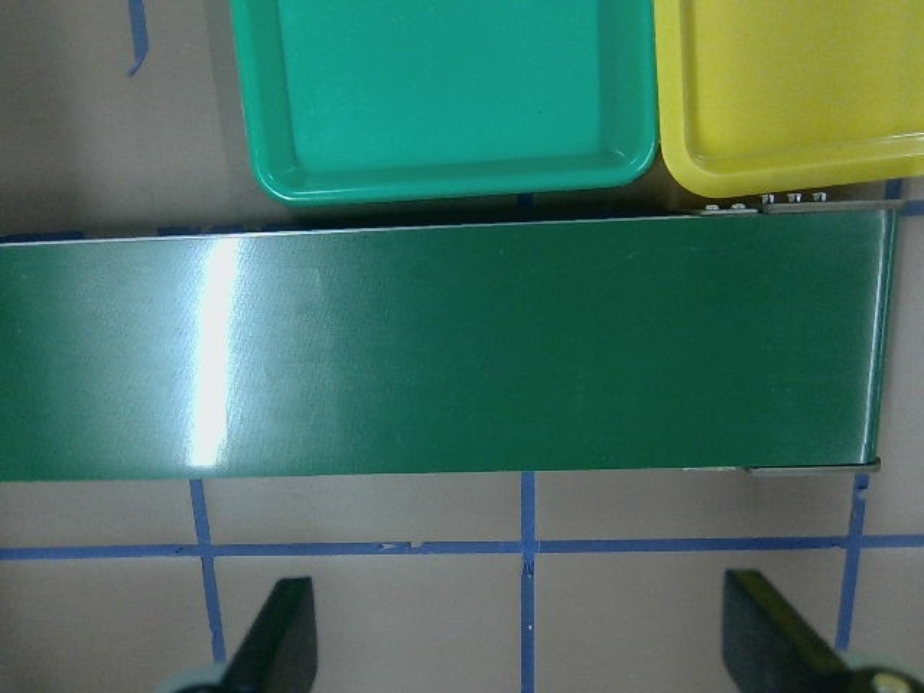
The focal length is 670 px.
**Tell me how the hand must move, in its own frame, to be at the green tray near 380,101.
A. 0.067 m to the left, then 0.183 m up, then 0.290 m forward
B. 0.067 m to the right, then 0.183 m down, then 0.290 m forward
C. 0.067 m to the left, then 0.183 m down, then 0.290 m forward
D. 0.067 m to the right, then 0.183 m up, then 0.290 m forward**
A

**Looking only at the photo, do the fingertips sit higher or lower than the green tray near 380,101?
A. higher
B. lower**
B

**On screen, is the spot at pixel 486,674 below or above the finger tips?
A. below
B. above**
A

